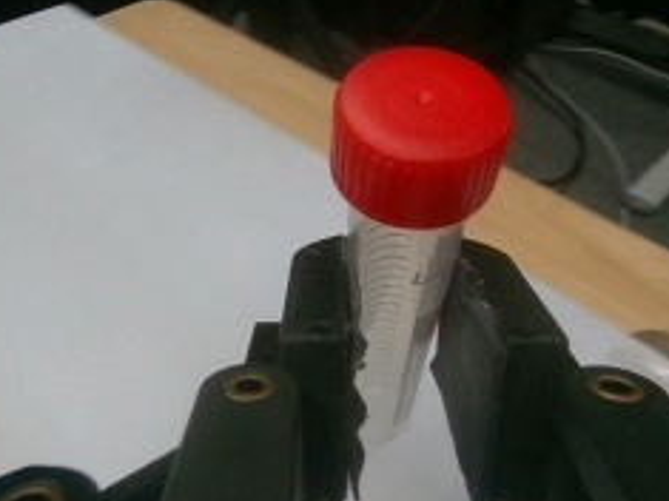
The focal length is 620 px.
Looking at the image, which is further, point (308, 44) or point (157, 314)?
point (308, 44)

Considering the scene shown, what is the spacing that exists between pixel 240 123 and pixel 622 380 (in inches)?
15.17

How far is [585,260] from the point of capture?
37.2 centimetres

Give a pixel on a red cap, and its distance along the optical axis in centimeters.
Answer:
(422, 132), 5.6 centimeters

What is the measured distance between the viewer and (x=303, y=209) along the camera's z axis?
36.8cm

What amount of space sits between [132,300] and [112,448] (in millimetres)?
82

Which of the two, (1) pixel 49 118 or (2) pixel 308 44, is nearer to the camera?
(1) pixel 49 118

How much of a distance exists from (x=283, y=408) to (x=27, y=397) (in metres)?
0.252

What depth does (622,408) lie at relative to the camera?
65 mm

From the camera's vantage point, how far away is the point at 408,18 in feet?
4.970

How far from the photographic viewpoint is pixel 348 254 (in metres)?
0.080

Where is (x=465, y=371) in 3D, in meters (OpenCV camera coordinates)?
(0.018, 0.017, 0.085)

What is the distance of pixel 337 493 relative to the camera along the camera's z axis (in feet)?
0.261

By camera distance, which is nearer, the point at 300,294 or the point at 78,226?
the point at 300,294

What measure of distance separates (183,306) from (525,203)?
0.759ft

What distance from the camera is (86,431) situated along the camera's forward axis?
0.263 m

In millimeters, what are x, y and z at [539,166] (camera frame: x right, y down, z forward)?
(483, -198, 1459)

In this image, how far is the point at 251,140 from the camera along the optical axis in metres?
0.415
